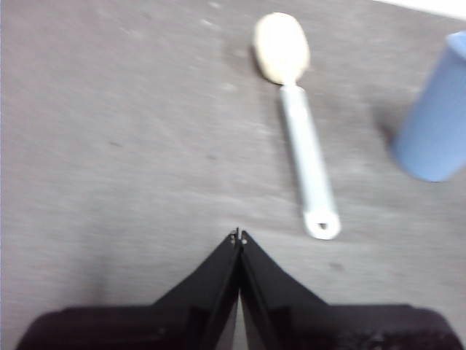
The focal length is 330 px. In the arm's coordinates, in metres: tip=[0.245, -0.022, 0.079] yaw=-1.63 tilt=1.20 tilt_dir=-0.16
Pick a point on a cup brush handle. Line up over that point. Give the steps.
Cup brush handle: pixel (319, 209)
Going straight down, the gripper lands at: (207, 333)
Offset right in the picture ≈ 0.070 m
Offset up in the picture ≈ 0.082 m
Picture right, in the arm's axes = (cos(yaw), sin(yaw)) = (cos(-1.63), sin(-1.63)) = (-0.059, -0.998)
Picture up, in the arm's axes = (-sin(yaw), cos(yaw)) = (0.998, -0.059)
Move = offset right * picture right + offset up * picture up = 0.070 * (-0.059, -0.998) + 0.082 * (0.998, -0.059) = (0.078, -0.075) m
Goal = tip + move = (0.245, -0.022) + (0.078, -0.075) = (0.323, -0.097) m
Length of the move = sqrt(0.078^2 + (-0.075)^2) = 0.108 m
Lined up before moving (within 0.02 m)? 0.108 >= 0.02, so no
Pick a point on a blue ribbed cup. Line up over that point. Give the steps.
Blue ribbed cup: pixel (429, 144)
Going straight down, the gripper lands at: (207, 333)
Offset right in the picture ≈ 0.172 m
Offset up in the picture ≈ 0.152 m
Picture right, in the arm's axes = (cos(yaw), sin(yaw)) = (cos(-1.63), sin(-1.63)) = (-0.059, -0.998)
Picture up, in the arm's axes = (-sin(yaw), cos(yaw)) = (0.998, -0.059)
Move = offset right * picture right + offset up * picture up = 0.172 * (-0.059, -0.998) + 0.152 * (0.998, -0.059) = (0.142, -0.181) m
Goal = tip + move = (0.245, -0.022) + (0.142, -0.181) = (0.387, -0.203) m
Length of the move = sqrt(0.142^2 + (-0.181)^2) = 0.230 m
Lined up before moving (within 0.02 m)? 0.230 >= 0.02, so no
